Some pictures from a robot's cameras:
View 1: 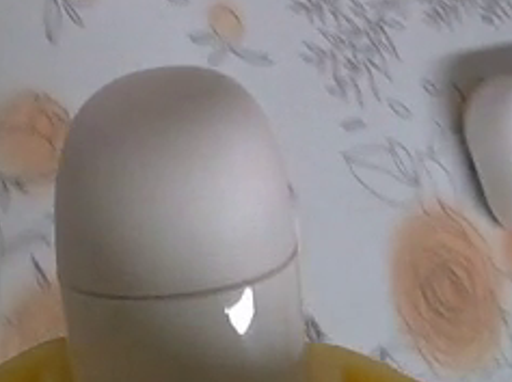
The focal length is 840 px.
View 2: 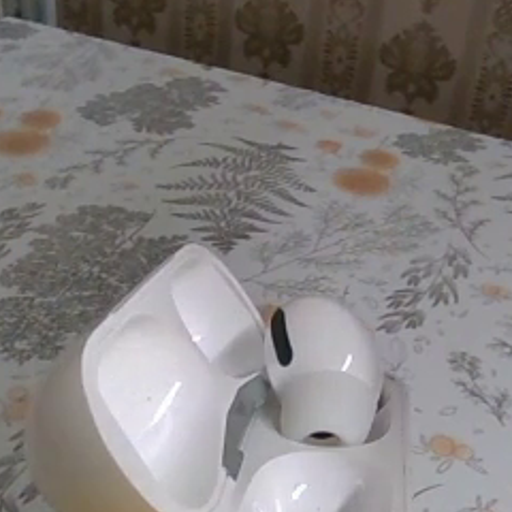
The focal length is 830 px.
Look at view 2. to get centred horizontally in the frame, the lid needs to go right.
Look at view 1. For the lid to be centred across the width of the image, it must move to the right.
